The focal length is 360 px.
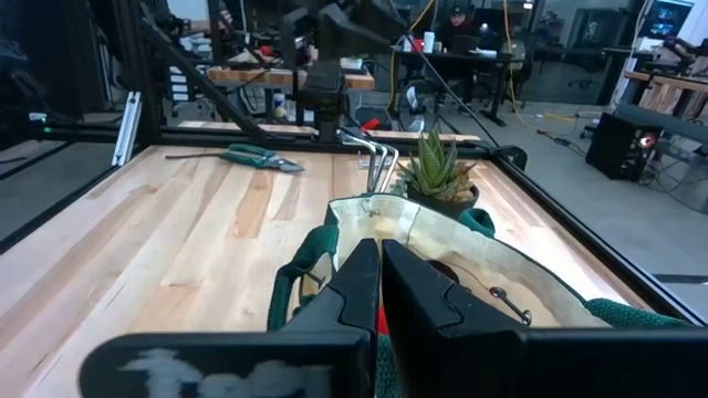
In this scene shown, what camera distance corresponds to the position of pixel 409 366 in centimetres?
7.8

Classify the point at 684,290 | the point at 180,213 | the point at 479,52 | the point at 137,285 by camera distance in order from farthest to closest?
the point at 479,52 → the point at 684,290 → the point at 180,213 → the point at 137,285

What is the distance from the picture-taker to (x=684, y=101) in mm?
3067

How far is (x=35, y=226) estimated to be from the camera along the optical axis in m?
0.45

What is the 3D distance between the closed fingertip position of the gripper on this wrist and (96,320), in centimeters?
34.4

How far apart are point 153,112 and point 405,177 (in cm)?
52.8

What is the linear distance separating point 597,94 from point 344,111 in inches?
200.12

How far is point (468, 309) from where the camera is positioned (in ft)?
0.21

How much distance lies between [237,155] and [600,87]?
528.5cm

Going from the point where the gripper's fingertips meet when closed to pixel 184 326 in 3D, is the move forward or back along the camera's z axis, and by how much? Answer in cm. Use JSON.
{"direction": "forward", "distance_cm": 22.1}

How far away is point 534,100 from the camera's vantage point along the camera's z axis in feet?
15.20

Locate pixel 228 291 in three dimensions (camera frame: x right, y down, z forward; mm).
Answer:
(-130, 96, 376)

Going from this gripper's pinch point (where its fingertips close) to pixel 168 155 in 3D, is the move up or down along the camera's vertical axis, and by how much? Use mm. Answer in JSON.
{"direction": "up", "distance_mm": 104}

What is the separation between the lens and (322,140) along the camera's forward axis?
2.573 ft

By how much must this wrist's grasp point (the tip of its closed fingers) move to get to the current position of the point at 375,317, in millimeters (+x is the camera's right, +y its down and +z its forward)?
(-7, 2, -46)

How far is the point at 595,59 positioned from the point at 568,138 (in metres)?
1.06

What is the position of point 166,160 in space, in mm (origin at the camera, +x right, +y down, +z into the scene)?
(-351, -73, 672)

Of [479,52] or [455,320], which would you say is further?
[479,52]

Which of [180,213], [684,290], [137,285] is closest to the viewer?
[137,285]

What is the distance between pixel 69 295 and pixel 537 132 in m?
5.21

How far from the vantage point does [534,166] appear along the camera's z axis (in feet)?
11.95

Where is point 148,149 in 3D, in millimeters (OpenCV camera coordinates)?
(-411, -100, 719)

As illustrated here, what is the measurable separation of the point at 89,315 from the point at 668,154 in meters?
4.29

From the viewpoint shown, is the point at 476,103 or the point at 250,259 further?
the point at 476,103

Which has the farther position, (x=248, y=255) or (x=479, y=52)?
(x=479, y=52)

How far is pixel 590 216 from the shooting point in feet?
9.08

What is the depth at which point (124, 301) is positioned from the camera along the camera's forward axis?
352 millimetres
